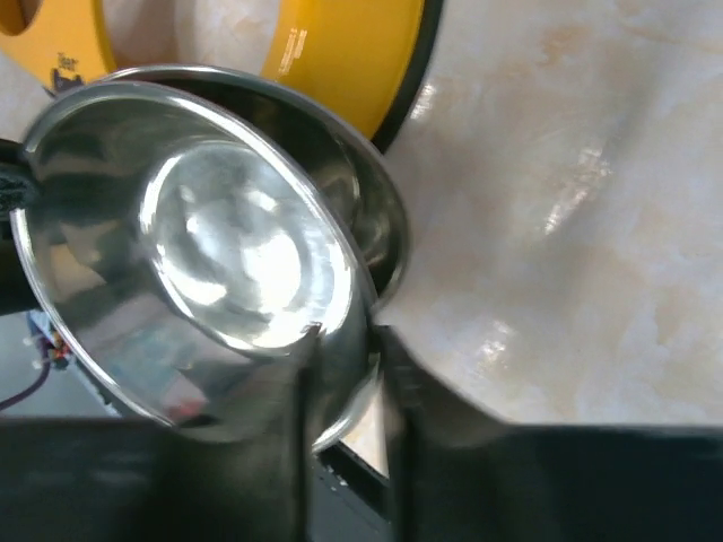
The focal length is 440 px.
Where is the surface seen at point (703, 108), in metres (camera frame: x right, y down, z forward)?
(0.104, -0.050, 0.133)

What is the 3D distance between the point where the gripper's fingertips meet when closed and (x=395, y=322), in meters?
0.063

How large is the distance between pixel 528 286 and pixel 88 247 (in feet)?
0.558

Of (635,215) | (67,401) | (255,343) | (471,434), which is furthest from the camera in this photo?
(67,401)

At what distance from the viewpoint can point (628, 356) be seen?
15.6cm

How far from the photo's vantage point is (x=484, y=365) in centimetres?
18.7

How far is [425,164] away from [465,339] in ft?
0.250

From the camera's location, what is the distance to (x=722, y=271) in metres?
0.137

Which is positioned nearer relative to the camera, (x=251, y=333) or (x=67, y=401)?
(x=251, y=333)

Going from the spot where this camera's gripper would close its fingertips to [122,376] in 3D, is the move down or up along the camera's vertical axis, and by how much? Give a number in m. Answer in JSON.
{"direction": "down", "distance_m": 0.020}

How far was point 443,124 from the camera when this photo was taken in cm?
17.8

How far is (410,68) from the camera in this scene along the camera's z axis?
0.588ft

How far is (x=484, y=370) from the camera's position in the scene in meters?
0.188

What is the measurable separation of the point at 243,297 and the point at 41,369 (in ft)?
1.306

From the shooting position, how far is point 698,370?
0.145 m

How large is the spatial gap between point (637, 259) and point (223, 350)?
159 millimetres

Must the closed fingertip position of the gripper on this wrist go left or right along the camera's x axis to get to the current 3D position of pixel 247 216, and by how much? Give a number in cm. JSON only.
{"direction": "left", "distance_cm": 3.7}

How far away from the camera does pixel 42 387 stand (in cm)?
45.1

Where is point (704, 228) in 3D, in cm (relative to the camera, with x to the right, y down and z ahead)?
(10.8, -1.5, 13.8)

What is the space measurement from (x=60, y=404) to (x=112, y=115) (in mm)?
422

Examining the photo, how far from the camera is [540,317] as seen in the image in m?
0.171

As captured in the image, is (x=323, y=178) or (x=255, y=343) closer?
(x=323, y=178)

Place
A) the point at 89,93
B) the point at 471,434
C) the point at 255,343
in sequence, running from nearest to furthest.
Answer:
the point at 471,434, the point at 89,93, the point at 255,343

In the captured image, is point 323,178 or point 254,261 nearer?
point 323,178

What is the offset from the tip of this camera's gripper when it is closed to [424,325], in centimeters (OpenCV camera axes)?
(3.2, 0.3, 5.1)

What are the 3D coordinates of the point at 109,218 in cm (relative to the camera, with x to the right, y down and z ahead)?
(-9.7, -2.2, 16.8)
